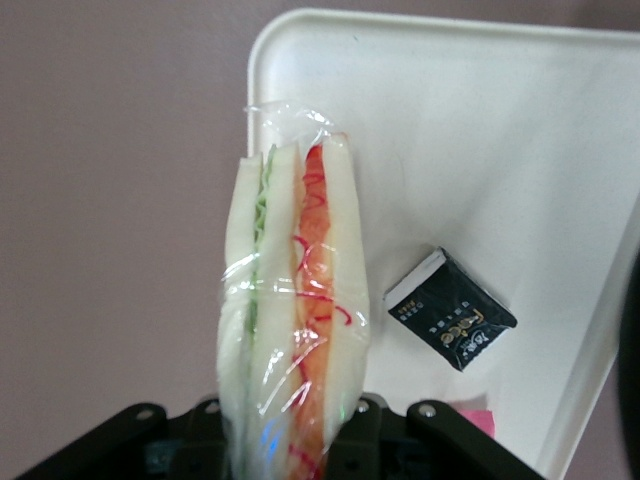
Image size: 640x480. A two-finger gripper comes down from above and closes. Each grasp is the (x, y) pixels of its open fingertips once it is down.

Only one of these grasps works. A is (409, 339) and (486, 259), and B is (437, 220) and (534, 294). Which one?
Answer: A

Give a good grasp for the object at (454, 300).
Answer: [[407, 335], [487, 265]]

